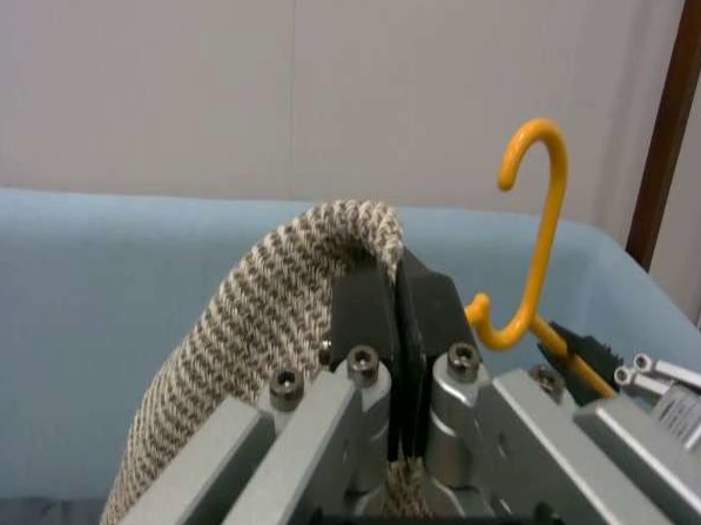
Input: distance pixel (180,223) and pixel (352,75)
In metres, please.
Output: Close to 0.368 m.
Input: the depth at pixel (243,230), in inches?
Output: Maybe 24.7 in.
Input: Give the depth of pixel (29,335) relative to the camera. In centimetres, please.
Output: I'd say 60.2 cm.
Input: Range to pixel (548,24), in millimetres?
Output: It's roughly 750 mm from the lens.
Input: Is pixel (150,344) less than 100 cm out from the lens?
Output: Yes.
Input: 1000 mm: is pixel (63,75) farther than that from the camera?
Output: No.
